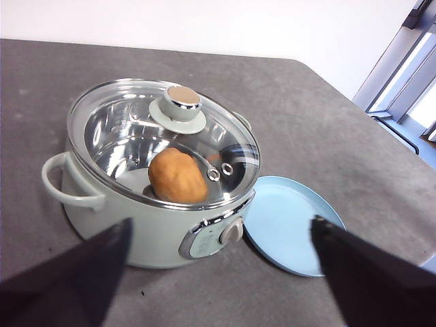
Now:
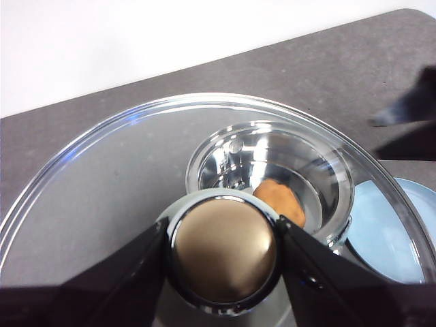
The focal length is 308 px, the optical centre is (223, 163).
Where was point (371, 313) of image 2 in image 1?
on the gripper
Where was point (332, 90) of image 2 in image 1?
[235, 102]
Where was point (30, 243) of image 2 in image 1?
out of view
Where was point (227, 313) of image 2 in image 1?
moved
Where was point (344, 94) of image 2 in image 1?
[244, 107]
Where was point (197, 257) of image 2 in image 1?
moved
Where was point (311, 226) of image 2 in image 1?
[214, 195]
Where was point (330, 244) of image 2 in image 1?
[233, 212]
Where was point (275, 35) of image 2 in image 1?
[186, 43]
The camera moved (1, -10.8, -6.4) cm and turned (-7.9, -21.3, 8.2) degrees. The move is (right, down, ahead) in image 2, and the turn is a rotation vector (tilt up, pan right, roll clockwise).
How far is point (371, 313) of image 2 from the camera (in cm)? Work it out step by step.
Match in image 1: it moves with the camera, so can't triangulate
Estimated depth ≈ 6.7 cm
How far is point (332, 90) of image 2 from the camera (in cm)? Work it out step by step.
Match in image 1: (235, 102)
Lens distortion: small
With the camera's turn undone = (235, 102) rotated by (7.9, 21.3, -8.2) degrees = (346, 38)
Shift in y = 38 - 90 = -52 px
Pixels from centre = 38 - 163 = -125 px
Depth = (focal length × move down - pixels from centre × move ahead) / shift = (308 × (-10.8) - (-125) × (-6.4)) / (-52) = (-3326.4 - 800) / (-52) = -4126.4 / (-52) = 79.4 cm
